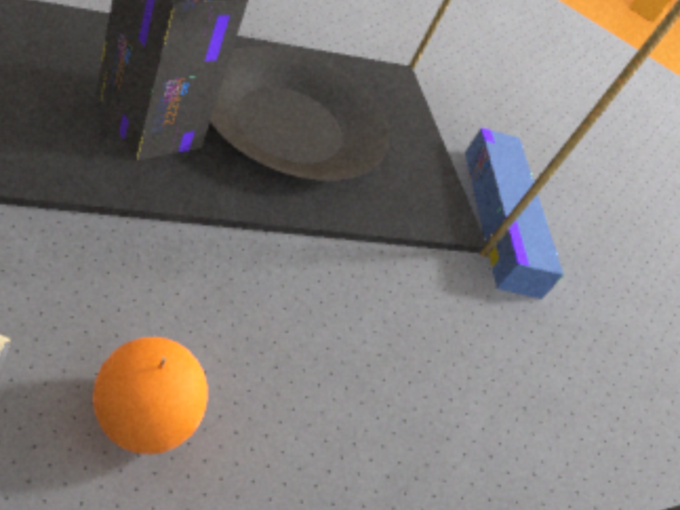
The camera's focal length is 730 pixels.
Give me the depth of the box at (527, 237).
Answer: 70.5 cm
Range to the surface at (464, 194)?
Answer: 76.1 cm
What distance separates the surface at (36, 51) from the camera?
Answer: 66.5 cm
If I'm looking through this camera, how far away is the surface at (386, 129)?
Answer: 74.3 cm
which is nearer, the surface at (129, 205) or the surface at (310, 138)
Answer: the surface at (129, 205)
